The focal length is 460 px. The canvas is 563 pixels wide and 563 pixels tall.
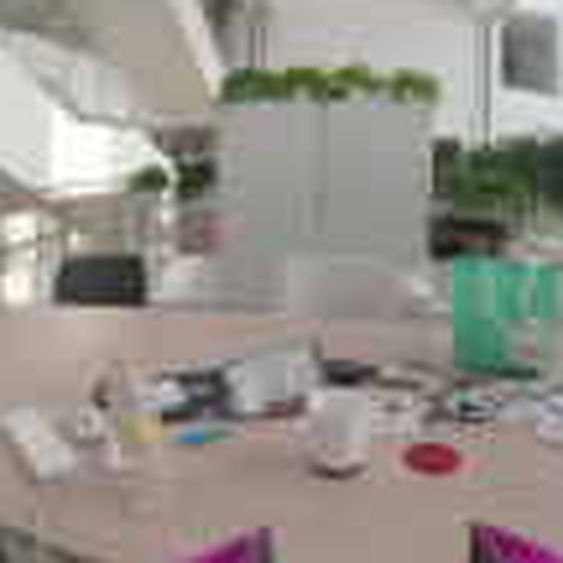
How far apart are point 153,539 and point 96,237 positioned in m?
5.396

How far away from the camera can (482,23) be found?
685.9cm

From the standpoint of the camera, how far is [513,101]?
271.34 inches

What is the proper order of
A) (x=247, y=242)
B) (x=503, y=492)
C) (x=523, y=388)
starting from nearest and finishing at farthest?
1. (x=503, y=492)
2. (x=523, y=388)
3. (x=247, y=242)

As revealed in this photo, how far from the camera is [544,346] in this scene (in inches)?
34.36

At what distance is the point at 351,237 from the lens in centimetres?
333.7

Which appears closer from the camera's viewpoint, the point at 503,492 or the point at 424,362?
the point at 503,492

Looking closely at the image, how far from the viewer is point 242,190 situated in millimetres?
3444

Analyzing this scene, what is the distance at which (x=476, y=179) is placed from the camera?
3189 millimetres

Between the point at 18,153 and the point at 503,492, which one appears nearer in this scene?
the point at 503,492

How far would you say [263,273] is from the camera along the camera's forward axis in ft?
11.589

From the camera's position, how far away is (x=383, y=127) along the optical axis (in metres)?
3.153

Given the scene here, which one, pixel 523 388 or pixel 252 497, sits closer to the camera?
pixel 252 497

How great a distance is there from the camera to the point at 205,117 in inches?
295.55

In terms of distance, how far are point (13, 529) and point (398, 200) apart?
313.4 cm

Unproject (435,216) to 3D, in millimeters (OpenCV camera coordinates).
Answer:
(1175, -537, 3416)

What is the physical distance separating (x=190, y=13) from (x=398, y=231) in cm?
551.9

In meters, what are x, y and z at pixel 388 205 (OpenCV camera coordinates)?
(0.756, -0.565, 3.242)

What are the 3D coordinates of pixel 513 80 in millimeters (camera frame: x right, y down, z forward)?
(3843, -3771, 6806)

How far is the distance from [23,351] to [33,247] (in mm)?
4156

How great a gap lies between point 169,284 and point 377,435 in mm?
3872

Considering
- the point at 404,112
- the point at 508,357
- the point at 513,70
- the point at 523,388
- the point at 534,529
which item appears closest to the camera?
the point at 534,529

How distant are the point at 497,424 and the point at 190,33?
24.021 ft
